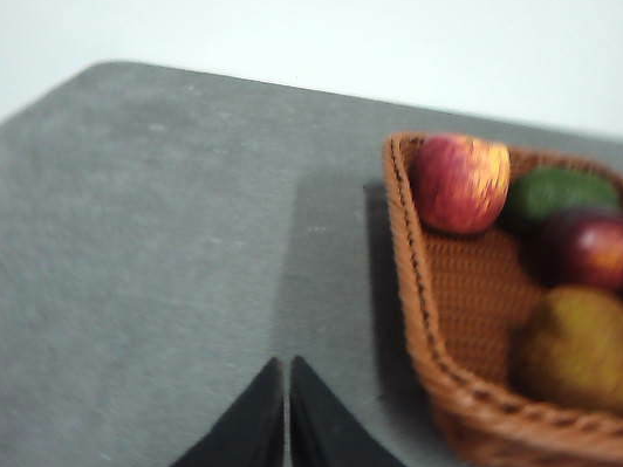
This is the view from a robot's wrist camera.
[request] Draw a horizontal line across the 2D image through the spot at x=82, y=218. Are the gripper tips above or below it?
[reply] In the 2D image, the gripper tips are below the spot at x=82, y=218.
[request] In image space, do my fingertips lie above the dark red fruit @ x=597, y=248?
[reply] No.
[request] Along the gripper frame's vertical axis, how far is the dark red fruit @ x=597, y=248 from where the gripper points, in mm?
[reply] Move 45 millimetres down.
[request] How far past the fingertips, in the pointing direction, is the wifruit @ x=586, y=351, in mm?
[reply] Approx. 111 millimetres.
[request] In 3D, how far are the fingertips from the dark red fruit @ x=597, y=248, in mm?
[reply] 278 millimetres.
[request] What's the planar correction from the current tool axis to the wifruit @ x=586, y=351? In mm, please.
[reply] It's 138 millimetres right and 63 millimetres down.
